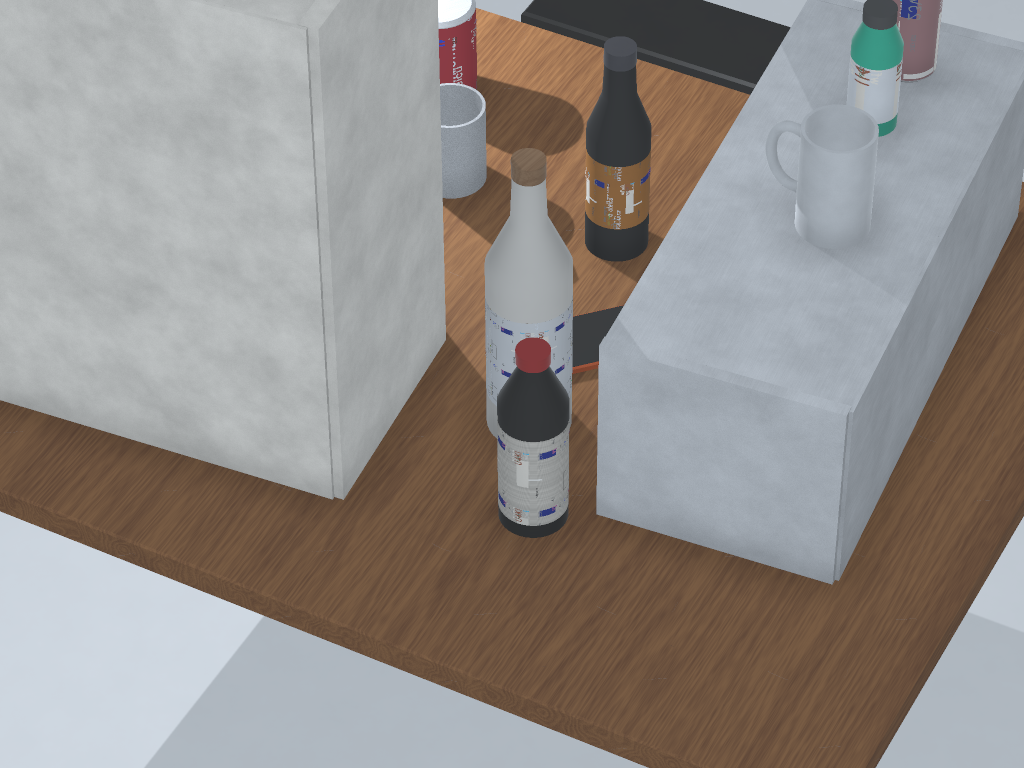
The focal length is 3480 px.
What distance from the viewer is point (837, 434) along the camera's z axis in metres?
2.844

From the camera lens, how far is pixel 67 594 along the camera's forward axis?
4208 millimetres

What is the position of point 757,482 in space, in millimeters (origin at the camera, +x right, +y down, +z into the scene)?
(206, 83, 2919)

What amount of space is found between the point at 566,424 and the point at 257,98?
0.402 meters

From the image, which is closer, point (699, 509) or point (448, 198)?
point (699, 509)

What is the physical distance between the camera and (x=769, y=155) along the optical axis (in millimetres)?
2989

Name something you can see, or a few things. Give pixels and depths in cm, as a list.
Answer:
- bottle [533, 445]: 292.8 cm

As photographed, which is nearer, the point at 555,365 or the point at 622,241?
the point at 555,365

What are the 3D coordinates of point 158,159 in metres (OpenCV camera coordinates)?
(-0.289, -0.184, 2.847)

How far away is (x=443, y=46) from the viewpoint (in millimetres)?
3371

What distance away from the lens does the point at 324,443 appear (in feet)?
9.828

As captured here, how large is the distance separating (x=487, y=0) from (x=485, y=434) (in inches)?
81.03

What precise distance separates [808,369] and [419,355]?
0.420 m

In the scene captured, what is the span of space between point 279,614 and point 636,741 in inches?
13.35

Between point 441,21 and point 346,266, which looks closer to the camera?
point 346,266

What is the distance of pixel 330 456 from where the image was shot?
300.4 centimetres

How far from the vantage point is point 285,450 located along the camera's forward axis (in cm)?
302.2

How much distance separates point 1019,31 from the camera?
16.425ft
